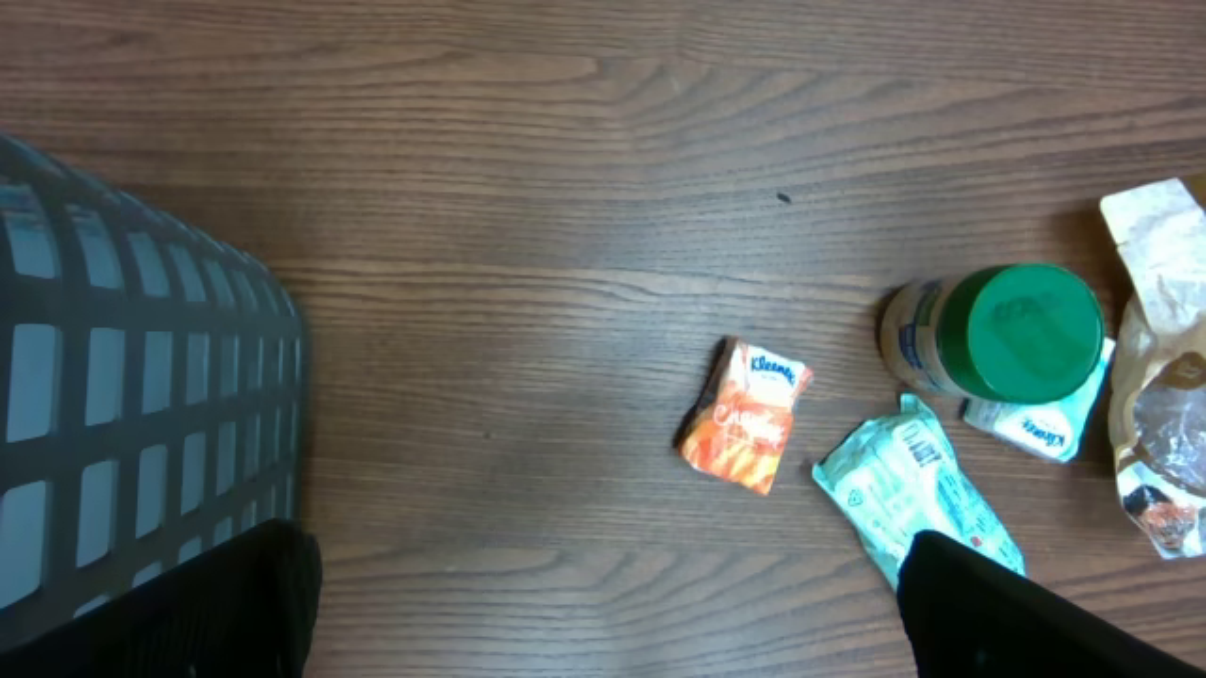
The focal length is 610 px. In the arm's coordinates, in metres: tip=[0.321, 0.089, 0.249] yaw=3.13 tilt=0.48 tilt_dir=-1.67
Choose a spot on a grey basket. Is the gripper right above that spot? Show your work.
Grey basket: at (157, 341)
Going straight down, the gripper lands at: (581, 406)
Offset right in the image ~ -0.136 m
Offset up in the image ~ 0.033 m
Image right, in the arm's axes = (cos(yaw), sin(yaw)) = (cos(3.13), sin(3.13)) = (-1.000, 0.012)
Image up, in the arm's axes = (-sin(yaw), cos(yaw)) = (-0.012, -1.000)
Move = offset right * image right + offset up * image up = -0.136 * (-1.000, 0.012) + 0.033 * (-0.012, -1.000) = (0.136, -0.035) m
New position = tip + move = (0.321, 0.089) + (0.136, -0.035) = (0.457, 0.054) m
Distance to move = sqrt(0.136**2 + (-0.035)**2) = 0.140 m
Lined up (within 0.02 m)? 0.140 >= 0.02, so no
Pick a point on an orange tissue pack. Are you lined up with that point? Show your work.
Orange tissue pack: at (735, 441)
Going straight down, the gripper lands at: (581, 406)
Offset right in the image ~ 0.083 m
Offset up in the image ~ -0.015 m
Image right, in the arm's axes = (cos(yaw), sin(yaw)) = (cos(3.13), sin(3.13)) = (-1.000, 0.012)
Image up, in the arm's axes = (-sin(yaw), cos(yaw)) = (-0.012, -1.000)
Move = offset right * image right + offset up * image up = 0.083 * (-1.000, 0.012) + (-0.015) * (-0.012, -1.000) = (-0.083, 0.016) m
New position = tip + move = (0.321, 0.089) + (-0.083, 0.016) = (0.238, 0.105) m
Distance to move = sqrt((-0.083)**2 + 0.016**2) = 0.085 m
Lined up (within 0.02 m)? 0.085 >= 0.02, so no
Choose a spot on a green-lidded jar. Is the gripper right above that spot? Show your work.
Green-lidded jar: at (994, 330)
Going straight down, the gripper lands at: (581, 406)
Offset right in the image ~ 0.188 m
Offset up in the image ~ 0.044 m
Image right, in the arm's axes = (cos(yaw), sin(yaw)) = (cos(3.13), sin(3.13)) = (-1.000, 0.012)
Image up, in the arm's axes = (-sin(yaw), cos(yaw)) = (-0.012, -1.000)
Move = offset right * image right + offset up * image up = 0.188 * (-1.000, 0.012) + 0.044 * (-0.012, -1.000) = (-0.189, -0.042) m
New position = tip + move = (0.321, 0.089) + (-0.189, -0.042) = (0.132, 0.047) m
Distance to move = sqrt((-0.189)**2 + (-0.042)**2) = 0.194 m
Lined up (within 0.02 m)? 0.194 >= 0.02, so no
